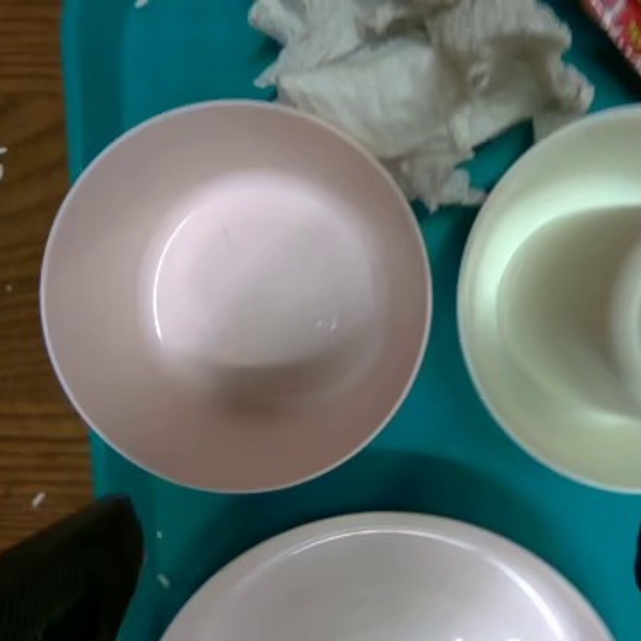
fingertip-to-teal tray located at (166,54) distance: 20.0 centimetres
